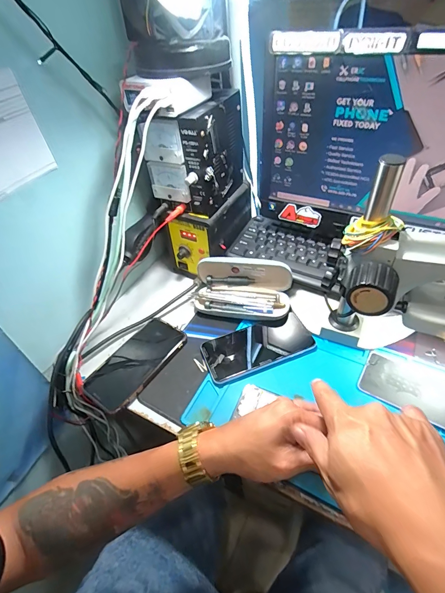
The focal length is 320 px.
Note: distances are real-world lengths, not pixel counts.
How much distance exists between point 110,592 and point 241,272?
49.9 cm

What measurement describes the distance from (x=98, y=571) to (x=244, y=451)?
1.198 feet

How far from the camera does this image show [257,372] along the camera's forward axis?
46.7 centimetres

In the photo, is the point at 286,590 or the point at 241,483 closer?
the point at 286,590

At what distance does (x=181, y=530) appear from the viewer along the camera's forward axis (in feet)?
1.685

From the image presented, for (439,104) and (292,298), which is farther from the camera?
(292,298)

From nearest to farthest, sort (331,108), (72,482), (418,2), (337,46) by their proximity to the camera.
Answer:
(72,482), (337,46), (331,108), (418,2)

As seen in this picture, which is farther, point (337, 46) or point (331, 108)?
point (331, 108)

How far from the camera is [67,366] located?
0.466m

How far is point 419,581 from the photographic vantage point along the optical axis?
0.170 m

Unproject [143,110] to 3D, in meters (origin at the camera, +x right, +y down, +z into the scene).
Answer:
(-0.097, -0.228, 0.392)

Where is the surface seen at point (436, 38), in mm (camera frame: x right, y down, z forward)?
(227, -274, 339)

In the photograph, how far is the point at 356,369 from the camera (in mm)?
459

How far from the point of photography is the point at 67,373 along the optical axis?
47.0 centimetres

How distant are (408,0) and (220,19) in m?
0.898

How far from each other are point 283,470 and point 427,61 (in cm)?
45.8

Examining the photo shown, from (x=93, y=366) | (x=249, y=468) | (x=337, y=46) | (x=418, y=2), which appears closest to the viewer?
(x=249, y=468)

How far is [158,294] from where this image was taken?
0.612 m

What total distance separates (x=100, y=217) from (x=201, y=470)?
1.232ft

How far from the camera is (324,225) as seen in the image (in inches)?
21.05

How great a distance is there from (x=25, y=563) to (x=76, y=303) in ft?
1.053

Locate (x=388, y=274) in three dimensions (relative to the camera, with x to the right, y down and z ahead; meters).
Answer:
(0.181, -0.024, 0.349)

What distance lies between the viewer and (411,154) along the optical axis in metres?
0.412
